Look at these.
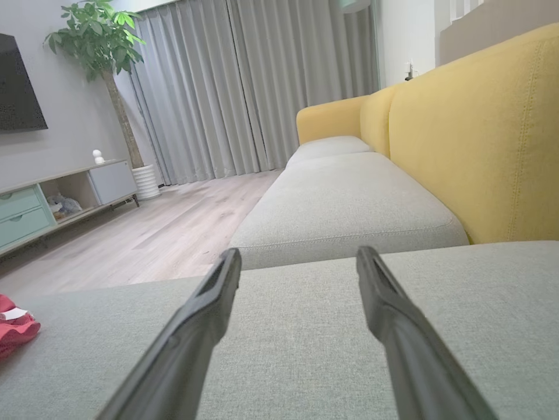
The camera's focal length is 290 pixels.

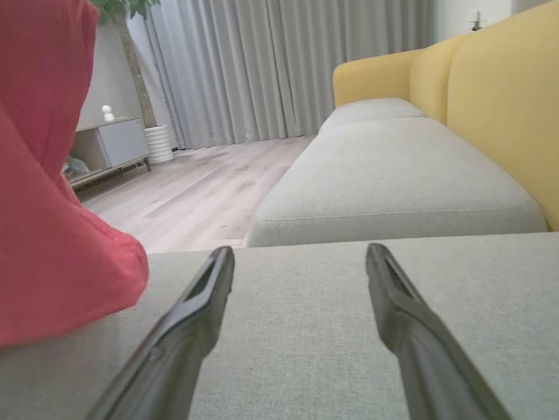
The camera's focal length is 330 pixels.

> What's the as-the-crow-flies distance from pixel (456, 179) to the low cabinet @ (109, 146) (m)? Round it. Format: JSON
{"result_m": 2.6}
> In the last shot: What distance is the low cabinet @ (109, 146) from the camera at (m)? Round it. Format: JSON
{"result_m": 2.6}
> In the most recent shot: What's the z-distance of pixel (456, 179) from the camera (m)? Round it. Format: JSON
{"result_m": 0.6}
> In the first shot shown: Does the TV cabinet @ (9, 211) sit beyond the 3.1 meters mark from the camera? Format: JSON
{"result": false}
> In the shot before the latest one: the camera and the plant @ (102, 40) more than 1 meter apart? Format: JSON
{"result": true}
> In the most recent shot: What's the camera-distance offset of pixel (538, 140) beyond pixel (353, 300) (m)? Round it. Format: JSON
{"result_m": 0.3}
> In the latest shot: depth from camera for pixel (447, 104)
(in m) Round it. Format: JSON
{"result_m": 1.4}
